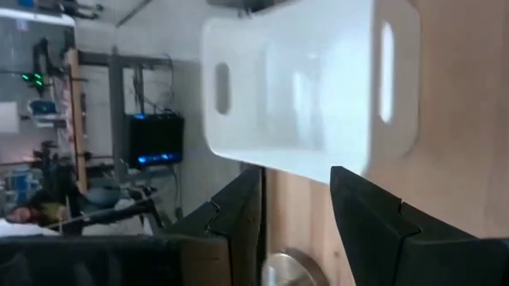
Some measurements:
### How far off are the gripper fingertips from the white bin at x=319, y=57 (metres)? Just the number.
0.188

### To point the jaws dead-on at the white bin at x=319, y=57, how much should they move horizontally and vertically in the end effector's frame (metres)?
0.031 to the right / 0.033 up

